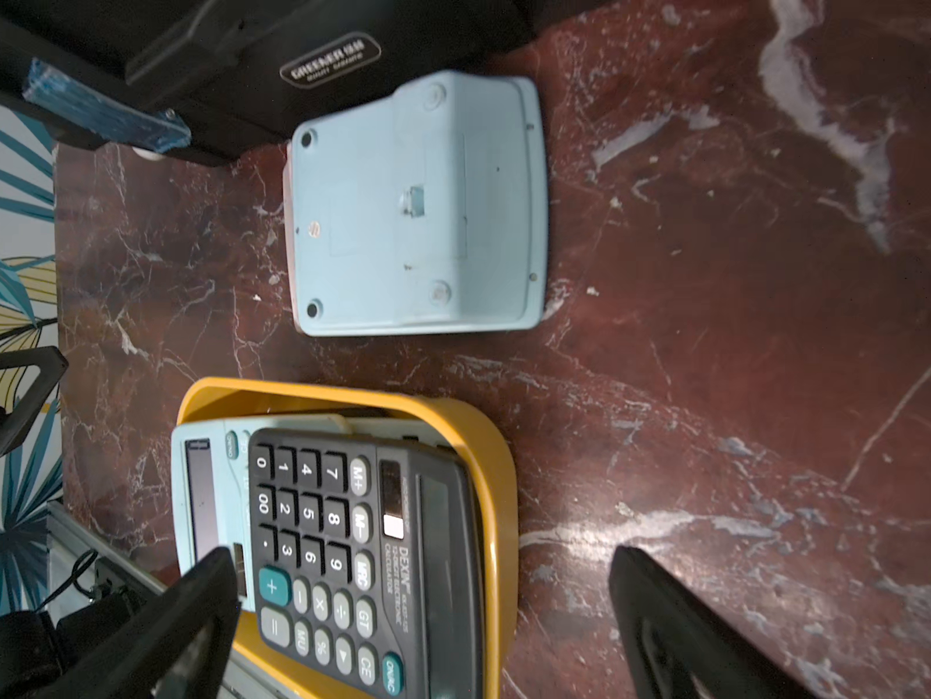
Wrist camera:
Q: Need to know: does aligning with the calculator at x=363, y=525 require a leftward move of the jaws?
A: Yes
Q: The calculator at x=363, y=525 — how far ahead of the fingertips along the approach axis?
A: 7.1 cm
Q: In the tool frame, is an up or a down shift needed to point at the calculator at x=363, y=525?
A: Down
